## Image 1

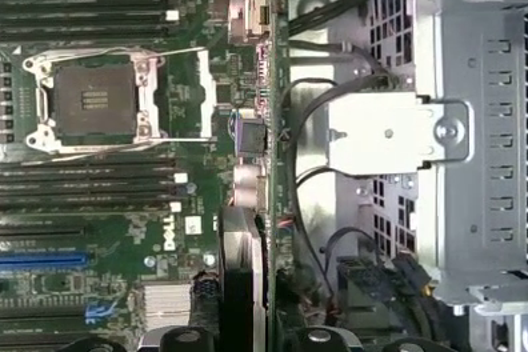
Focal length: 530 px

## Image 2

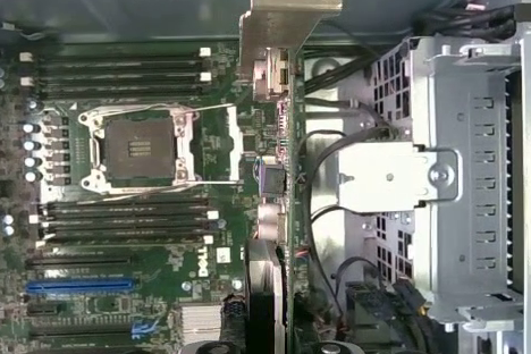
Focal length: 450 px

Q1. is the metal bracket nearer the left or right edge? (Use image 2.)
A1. right

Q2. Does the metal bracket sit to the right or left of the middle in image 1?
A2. right

